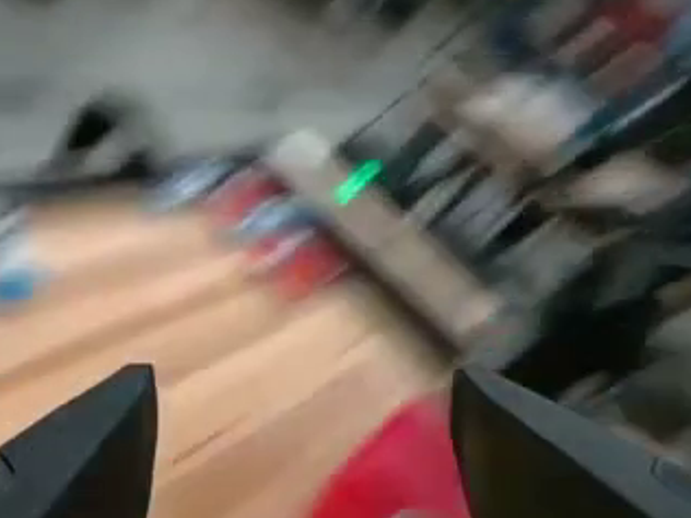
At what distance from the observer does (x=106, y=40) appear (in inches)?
120.00

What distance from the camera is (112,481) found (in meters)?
0.08

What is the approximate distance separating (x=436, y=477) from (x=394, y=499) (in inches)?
1.82

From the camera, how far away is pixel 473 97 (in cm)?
186.8

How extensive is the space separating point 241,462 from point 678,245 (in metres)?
0.28

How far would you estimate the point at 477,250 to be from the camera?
2.76 m

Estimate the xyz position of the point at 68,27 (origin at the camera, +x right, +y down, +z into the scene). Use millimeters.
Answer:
(-1184, -995, 2922)

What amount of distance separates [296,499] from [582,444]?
405 mm

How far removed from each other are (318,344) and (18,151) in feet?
5.89

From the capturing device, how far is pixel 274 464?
469 millimetres

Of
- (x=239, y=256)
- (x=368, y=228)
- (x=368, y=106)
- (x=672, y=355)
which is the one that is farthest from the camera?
(x=368, y=106)

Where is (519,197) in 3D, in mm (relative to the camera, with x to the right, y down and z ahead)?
(387, -138, 1685)

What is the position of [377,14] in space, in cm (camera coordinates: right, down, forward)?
(21.2, -178.0, 527.8)

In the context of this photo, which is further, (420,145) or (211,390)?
(420,145)

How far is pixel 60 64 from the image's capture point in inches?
103.35

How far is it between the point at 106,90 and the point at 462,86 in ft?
4.86

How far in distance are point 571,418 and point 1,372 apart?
0.38m

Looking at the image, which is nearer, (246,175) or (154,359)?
(154,359)

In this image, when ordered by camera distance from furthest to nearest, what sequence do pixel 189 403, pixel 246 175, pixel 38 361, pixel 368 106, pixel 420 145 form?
pixel 368 106 > pixel 420 145 > pixel 246 175 > pixel 189 403 > pixel 38 361

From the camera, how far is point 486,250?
2.81 m

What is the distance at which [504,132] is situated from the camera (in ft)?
5.69

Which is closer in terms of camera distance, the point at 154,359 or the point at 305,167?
the point at 154,359

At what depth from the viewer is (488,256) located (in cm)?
277.0
